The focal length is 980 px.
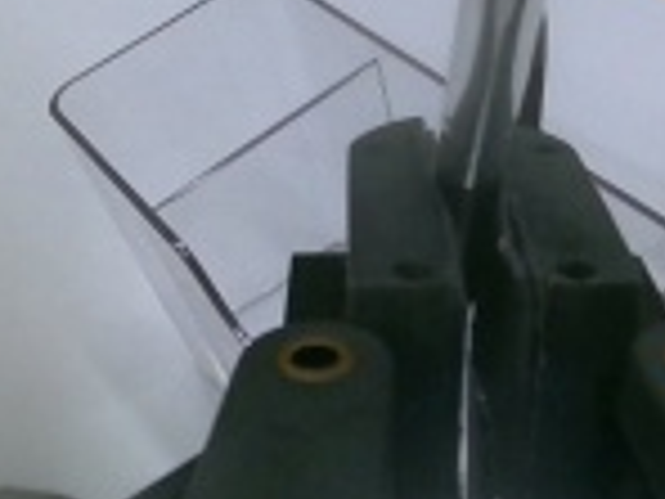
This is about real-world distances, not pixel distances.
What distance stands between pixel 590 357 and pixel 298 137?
13.1 centimetres

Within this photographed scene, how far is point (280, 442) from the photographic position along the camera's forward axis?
0.210 feet

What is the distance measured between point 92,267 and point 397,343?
9.84 inches

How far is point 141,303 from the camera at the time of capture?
30.2 centimetres

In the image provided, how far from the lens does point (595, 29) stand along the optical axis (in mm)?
334

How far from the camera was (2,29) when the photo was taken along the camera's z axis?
41.2 centimetres

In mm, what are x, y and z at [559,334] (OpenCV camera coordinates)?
(18, 7, 78)

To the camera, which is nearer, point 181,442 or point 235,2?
point 235,2

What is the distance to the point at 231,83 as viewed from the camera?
233 mm

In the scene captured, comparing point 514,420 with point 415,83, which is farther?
point 415,83

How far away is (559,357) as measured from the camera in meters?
0.079

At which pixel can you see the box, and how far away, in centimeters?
(204,123), 23.4 centimeters

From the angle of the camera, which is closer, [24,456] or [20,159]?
[24,456]

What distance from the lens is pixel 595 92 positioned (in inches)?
12.41

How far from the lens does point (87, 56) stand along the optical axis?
0.386 m

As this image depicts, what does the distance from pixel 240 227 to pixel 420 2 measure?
183mm

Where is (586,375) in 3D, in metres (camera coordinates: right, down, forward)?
(0.021, 0.010, 0.080)
